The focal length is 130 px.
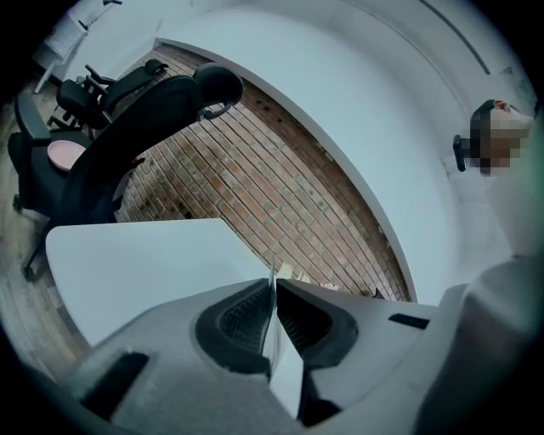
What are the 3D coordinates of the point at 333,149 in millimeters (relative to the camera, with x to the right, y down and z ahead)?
(336, -365, 606)

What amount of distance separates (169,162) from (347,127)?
3.476 feet

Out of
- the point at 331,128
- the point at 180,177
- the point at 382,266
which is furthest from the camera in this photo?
the point at 382,266

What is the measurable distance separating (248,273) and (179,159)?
0.75 metres

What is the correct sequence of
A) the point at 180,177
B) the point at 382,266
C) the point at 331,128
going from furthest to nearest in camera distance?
the point at 382,266
the point at 180,177
the point at 331,128

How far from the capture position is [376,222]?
2.433 ft

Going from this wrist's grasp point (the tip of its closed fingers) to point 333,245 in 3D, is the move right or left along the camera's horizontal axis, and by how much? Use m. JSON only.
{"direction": "right", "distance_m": 0.365}

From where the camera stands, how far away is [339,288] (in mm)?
722

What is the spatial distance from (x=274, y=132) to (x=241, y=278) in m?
0.76

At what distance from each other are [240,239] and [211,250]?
30.4 centimetres

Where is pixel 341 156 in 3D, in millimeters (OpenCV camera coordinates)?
(376, -322, 603)

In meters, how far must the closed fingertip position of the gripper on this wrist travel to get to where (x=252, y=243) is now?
0.58

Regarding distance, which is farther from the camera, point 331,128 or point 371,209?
point 371,209

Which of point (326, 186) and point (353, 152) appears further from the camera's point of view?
point (326, 186)

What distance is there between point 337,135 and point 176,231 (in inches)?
31.19

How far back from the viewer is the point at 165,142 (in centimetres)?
61.5

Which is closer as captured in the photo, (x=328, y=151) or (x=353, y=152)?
(x=353, y=152)

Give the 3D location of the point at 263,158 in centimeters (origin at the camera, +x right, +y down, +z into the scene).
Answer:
(-4.7, -32.3, 67.3)

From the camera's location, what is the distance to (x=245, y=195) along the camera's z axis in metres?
0.67

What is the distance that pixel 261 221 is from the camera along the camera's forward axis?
0.68 m

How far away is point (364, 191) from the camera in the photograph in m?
0.64

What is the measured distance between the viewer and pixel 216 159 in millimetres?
650

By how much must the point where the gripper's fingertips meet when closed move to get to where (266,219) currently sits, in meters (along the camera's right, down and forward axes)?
(-0.035, -0.036, 0.568)

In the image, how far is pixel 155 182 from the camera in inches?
24.24

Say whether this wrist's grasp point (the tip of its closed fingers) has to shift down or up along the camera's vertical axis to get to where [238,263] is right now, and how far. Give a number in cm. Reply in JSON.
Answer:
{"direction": "down", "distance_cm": 10.0}

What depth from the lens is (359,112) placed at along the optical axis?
574 millimetres

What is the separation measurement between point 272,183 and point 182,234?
0.52 m
